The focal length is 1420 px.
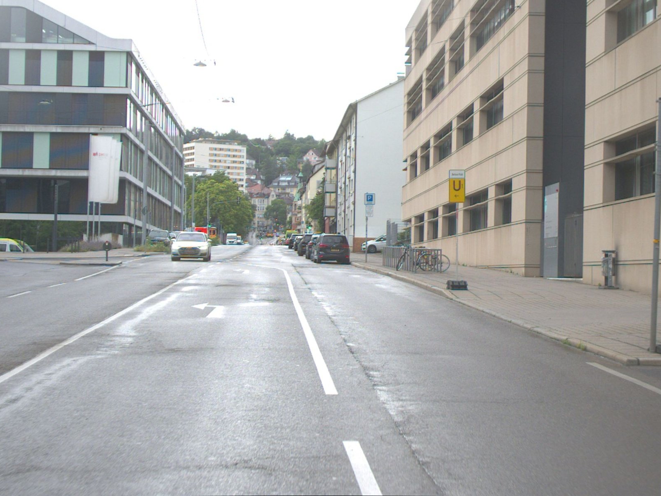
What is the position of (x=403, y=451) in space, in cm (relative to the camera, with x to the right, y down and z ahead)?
(50, 140, 982)

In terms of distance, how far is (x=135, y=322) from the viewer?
22.6 meters

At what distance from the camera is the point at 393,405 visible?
1244 centimetres

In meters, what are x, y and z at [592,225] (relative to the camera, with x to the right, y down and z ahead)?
(8.28, -0.72, 44.90)

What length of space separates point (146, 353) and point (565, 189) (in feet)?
108

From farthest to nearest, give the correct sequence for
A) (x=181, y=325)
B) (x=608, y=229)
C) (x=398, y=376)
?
(x=608, y=229)
(x=181, y=325)
(x=398, y=376)

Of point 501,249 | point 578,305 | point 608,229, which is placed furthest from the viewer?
point 501,249

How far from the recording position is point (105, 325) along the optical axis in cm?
2140

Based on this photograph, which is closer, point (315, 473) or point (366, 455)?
point (315, 473)

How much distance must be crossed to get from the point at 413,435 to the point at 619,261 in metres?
27.8

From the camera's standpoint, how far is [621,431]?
11.3 metres

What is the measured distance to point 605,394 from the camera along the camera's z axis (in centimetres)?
1406

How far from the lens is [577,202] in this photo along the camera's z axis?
47196 mm

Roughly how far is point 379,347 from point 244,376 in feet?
14.2

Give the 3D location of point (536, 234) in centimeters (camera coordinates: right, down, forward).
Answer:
(747, -48, 5146)

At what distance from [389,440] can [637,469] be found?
76.0 inches

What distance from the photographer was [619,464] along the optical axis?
949 cm

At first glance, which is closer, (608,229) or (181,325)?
(181,325)

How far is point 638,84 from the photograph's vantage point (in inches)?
1461

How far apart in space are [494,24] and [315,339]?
4641 cm

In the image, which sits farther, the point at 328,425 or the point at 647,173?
the point at 647,173

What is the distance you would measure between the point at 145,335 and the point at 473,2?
2117 inches

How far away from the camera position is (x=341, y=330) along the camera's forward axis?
21.4 m
